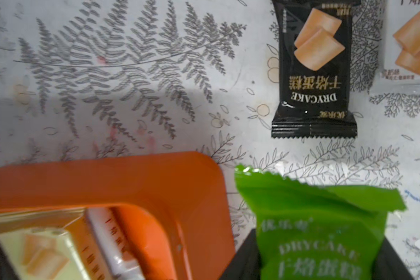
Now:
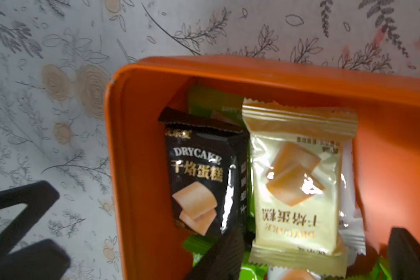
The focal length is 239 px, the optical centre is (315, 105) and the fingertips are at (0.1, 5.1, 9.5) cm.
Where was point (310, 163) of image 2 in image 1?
[51, 244]
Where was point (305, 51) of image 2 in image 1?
[66, 151]
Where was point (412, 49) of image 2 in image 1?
[137, 135]
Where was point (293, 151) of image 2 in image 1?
[35, 241]
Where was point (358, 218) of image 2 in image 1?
[133, 268]
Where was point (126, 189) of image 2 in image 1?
out of view
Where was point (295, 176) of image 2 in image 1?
[44, 256]
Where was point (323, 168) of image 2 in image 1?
[62, 245]
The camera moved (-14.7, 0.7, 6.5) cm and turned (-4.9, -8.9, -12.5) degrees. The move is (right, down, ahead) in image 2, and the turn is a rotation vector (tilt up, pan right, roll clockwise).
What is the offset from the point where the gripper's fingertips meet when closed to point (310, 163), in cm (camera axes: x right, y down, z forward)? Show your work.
Same point in image 1: (51, 244)
Lens distortion: small
Corrected for the turn = (51, 244) rotated by (4.9, 8.9, 12.5) degrees = (111, 155)
Parallax in x = 111 - 310 = -199 px
Pixels from centre = 111 - 315 = -204 px
Depth = (focal length * move right - pixels from centre * move ahead) / parallax = (239 * (-14.7) - (-204) * 6.5) / (-199) = (-3513.3 - (-1326)) / (-199) = -2187.3 / (-199) = 11.0 cm
Right of the camera ≈ -0.2 cm
Down from the camera ≈ 2.5 cm
Offset = (right, down, depth) - fingertips = (-0.2, 2.5, 11.0) - (0.1, 5.1, 9.5) = (-0.3, -2.6, 1.5) cm
Between the fingers? no
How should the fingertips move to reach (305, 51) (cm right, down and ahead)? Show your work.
Same point in image 1: (66, 151)
Lens distortion: small
Corrected for the turn = (66, 151) rotated by (4.9, 8.9, 12.5) degrees = (132, 82)
Parallax in x = 132 - 305 = -173 px
Pixels from centre = 132 - 315 = -183 px
Depth = (focal length * move right - pixels from centre * move ahead) / parallax = (239 * (-14.7) - (-183) * 6.5) / (-173) = (-3513.3 - (-1189.5)) / (-173) = -2323.8 / (-173) = 13.4 cm
Right of the camera ≈ -0.5 cm
Down from the camera ≈ -2.8 cm
Offset = (right, down, depth) - fingertips = (-0.5, -2.8, 13.4) - (0.1, 5.1, 9.5) = (-0.6, -7.9, 3.9) cm
Between the fingers? no
